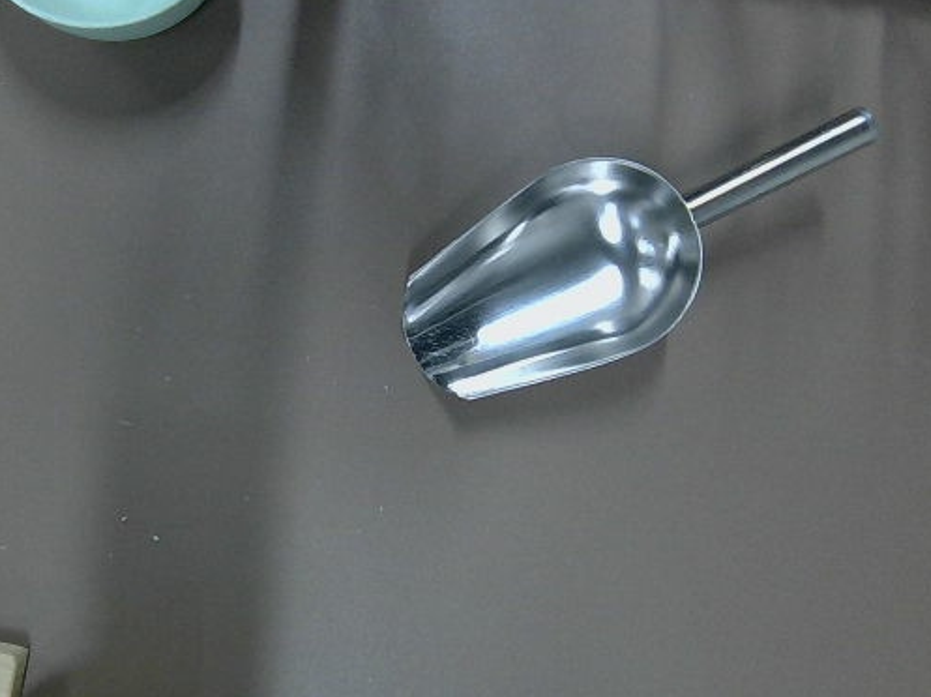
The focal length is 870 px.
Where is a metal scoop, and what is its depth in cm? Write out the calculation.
Location: (559, 306)
Opposite edges: (405, 336), (789, 183)
Size in pixels = √((789 − 405)² + (336 − 183)²) = 413 px
True size ≈ 20.3 cm
Distance = focal length × true size ÷ size in pixels = 870 × 20.3 ÷ 413 = 42.8 cm
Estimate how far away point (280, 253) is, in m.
0.464
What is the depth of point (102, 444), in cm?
45.7
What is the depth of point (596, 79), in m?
0.467
